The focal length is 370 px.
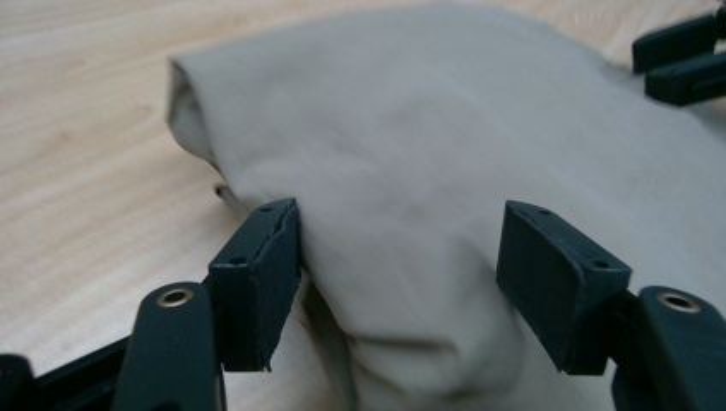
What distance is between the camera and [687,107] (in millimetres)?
213

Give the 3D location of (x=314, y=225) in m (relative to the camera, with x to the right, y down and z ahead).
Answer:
(-0.014, 0.006, 0.109)

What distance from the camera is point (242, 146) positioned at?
13.9 centimetres

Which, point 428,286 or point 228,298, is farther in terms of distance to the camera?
point 428,286

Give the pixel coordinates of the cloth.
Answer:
(411,127)

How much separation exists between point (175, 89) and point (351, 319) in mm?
131

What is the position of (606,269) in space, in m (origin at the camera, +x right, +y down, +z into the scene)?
(0.044, 0.011, 0.066)

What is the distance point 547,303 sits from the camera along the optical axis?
78 mm

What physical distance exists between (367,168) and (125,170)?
0.133m

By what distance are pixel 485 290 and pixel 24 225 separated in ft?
0.642

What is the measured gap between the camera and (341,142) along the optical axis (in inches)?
5.71

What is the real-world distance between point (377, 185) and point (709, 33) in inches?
9.36

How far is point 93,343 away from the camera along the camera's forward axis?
0.139 metres

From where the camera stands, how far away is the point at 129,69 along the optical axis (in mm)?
232

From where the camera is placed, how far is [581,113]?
19.4 centimetres

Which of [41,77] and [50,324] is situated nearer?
[50,324]

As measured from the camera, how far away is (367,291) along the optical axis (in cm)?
9.8

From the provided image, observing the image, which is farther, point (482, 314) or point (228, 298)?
point (482, 314)
